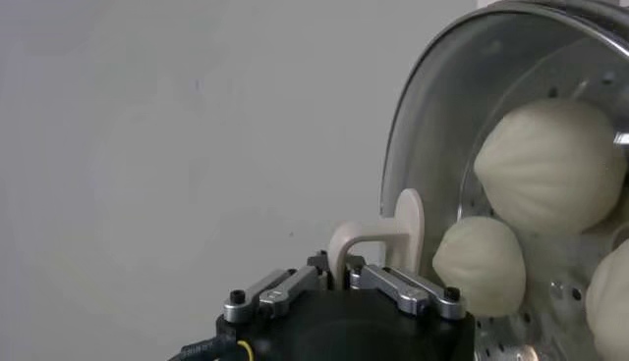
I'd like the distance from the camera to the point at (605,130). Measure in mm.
That's 169 millimetres.

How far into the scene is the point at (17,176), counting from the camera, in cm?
Estimated at 49.2 centimetres.

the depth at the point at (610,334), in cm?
Looks like 12.1 centimetres.

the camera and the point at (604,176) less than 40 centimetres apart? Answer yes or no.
Yes.

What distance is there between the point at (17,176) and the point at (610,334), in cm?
It comes to 68.6 centimetres.

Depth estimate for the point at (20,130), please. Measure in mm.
About 481 millimetres.

